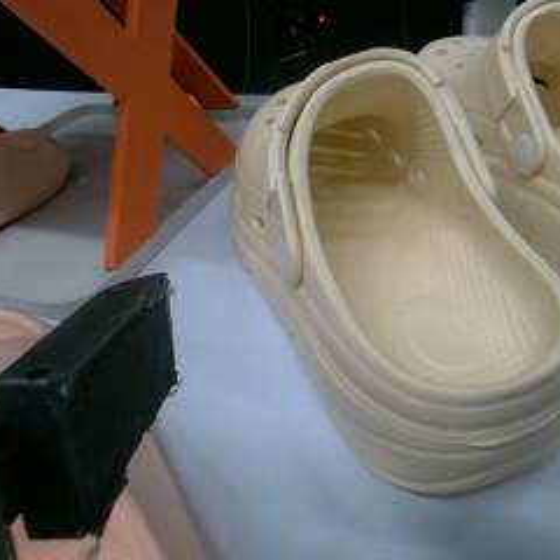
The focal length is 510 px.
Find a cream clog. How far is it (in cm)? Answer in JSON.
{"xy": [423, 306], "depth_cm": 19.8}
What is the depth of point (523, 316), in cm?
17.7
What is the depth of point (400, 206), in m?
0.264
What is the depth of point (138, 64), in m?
0.268
